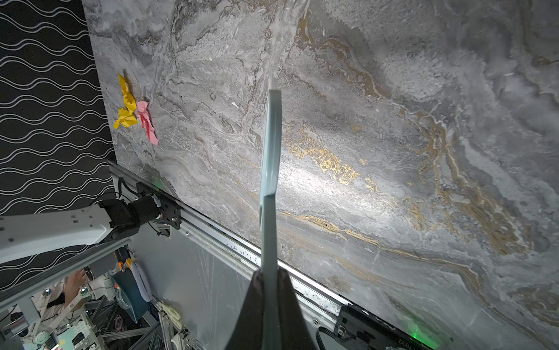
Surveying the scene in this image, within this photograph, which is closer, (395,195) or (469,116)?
(469,116)

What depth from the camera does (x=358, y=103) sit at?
8.75 inches

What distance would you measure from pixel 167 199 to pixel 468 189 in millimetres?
570

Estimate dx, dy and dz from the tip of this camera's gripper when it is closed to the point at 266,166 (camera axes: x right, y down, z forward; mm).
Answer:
(-1, -52, 19)

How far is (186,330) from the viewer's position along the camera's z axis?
27.69 inches

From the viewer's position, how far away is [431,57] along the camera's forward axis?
0.590ft

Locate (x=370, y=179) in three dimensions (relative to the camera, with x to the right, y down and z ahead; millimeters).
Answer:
(123, 11, 237)

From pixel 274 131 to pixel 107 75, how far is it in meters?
0.647

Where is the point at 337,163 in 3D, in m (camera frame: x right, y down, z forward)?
(0.088, -0.009, 0.253)

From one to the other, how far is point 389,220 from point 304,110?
16.6cm

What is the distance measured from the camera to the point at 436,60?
179 mm

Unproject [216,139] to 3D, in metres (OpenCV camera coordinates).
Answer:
(-0.098, -0.053, 0.365)

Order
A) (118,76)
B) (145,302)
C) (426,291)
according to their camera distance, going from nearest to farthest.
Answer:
(426,291)
(118,76)
(145,302)

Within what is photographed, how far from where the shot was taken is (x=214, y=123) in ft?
1.168

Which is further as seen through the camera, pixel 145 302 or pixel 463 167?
pixel 145 302

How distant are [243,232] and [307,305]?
0.168 metres

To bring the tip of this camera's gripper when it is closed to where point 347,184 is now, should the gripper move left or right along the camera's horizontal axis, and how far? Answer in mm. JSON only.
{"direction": "right", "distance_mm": 102}

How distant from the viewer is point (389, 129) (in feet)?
0.697

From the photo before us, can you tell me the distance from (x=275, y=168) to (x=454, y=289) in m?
0.262

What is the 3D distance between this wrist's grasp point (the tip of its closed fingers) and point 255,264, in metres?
0.339

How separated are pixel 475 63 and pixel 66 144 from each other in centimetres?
89.3

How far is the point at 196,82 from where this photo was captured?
1.155 ft

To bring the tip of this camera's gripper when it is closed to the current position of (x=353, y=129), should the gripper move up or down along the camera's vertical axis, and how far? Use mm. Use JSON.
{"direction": "up", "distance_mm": 96}

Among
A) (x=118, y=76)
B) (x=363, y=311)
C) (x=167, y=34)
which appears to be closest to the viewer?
(x=363, y=311)

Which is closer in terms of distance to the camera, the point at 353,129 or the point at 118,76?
the point at 353,129

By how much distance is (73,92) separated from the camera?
0.575 metres

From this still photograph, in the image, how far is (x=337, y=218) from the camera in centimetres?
27.4
